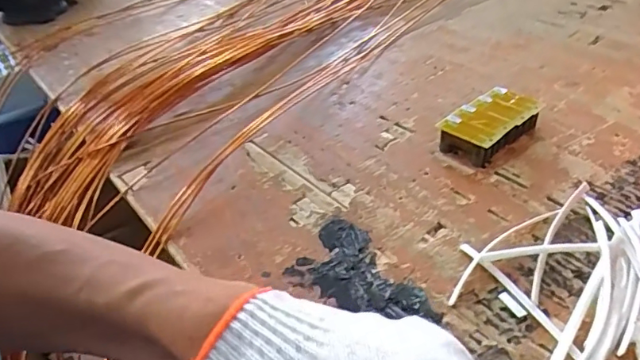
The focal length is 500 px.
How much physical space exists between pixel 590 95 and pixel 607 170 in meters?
0.18

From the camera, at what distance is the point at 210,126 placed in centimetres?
68.9

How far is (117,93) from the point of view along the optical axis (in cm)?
81.3

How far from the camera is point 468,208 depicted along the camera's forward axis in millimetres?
543

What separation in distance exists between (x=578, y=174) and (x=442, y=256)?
0.703 feet

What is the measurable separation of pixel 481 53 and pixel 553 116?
8.37 inches

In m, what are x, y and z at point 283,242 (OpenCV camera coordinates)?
(-0.039, 0.065, 0.525)

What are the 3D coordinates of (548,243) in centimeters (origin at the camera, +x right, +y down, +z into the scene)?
(21.7, 6.1, 47.8)

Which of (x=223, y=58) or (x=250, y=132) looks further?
(x=223, y=58)

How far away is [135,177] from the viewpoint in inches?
24.80

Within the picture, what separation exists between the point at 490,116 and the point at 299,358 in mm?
510

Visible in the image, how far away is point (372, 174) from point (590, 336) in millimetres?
282

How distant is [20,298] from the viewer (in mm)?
254

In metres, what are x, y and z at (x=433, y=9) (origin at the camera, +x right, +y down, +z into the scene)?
(0.231, -0.347, 1.016)

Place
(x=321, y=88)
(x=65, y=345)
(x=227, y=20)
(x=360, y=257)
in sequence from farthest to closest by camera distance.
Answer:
(x=227, y=20), (x=321, y=88), (x=360, y=257), (x=65, y=345)

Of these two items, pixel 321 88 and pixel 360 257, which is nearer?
pixel 360 257

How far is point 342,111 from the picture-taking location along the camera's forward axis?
0.72 metres

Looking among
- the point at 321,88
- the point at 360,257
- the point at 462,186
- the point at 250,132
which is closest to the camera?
the point at 360,257

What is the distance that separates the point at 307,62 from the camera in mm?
848

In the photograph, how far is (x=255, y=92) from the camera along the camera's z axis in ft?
2.49

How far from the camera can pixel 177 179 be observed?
2.016ft

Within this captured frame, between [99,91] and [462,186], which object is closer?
[462,186]

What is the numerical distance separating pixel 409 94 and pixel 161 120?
14.33 inches
